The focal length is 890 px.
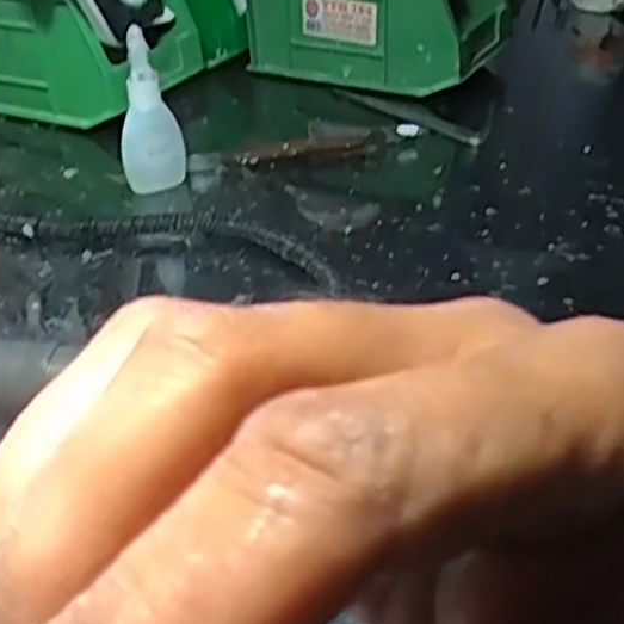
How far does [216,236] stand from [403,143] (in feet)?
0.527

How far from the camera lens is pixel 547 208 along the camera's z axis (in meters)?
0.468

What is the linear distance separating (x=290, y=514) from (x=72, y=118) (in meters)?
0.555

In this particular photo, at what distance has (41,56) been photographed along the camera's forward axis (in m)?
0.580

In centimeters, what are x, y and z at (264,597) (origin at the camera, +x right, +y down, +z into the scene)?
(-0.4, 2.5, 7.7)

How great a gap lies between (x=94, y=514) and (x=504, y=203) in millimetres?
413

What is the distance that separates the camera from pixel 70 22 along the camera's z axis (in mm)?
550

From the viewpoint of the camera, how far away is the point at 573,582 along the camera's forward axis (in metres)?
0.107

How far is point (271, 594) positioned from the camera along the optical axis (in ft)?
0.252

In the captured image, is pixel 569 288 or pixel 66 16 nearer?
pixel 569 288

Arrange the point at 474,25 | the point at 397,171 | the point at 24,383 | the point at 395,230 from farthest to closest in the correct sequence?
the point at 474,25 > the point at 397,171 > the point at 395,230 > the point at 24,383

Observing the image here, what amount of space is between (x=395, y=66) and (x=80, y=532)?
1.891 ft

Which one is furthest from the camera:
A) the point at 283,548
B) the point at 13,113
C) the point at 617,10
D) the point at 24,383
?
the point at 617,10

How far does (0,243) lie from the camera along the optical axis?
461 millimetres

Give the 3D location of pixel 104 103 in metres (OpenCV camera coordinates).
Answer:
(-0.133, -0.134, 0.570)

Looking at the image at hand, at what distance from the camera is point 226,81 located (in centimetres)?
67.6

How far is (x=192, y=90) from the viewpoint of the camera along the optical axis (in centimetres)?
66.4

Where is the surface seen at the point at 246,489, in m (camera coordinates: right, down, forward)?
(-0.006, 0.016, 0.082)

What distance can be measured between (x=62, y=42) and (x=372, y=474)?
1.778 feet

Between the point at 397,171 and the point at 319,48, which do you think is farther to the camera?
the point at 319,48

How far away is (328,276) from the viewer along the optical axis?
1.345 feet

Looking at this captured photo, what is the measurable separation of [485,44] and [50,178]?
35.5 centimetres

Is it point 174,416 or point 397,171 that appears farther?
point 397,171
